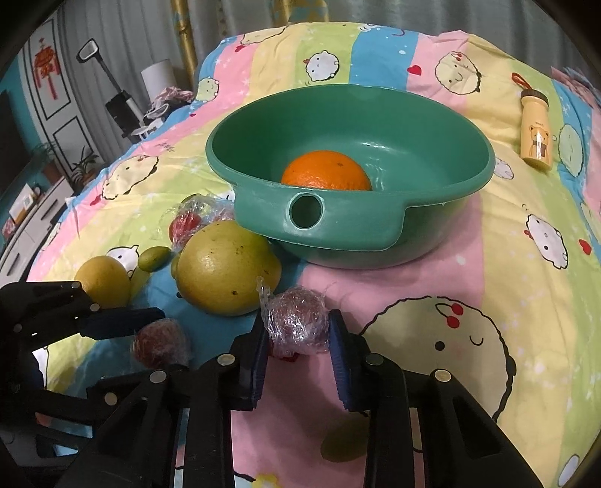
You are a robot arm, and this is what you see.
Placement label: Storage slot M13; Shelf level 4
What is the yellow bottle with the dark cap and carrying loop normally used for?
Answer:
Holding a drink
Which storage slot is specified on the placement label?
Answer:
Slot M13
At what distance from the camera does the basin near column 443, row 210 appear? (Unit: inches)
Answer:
4
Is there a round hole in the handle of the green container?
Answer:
Yes, the handle of the green container has a round hole in it.
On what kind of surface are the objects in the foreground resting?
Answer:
A colourful, cartoon-patterned bedding fabric
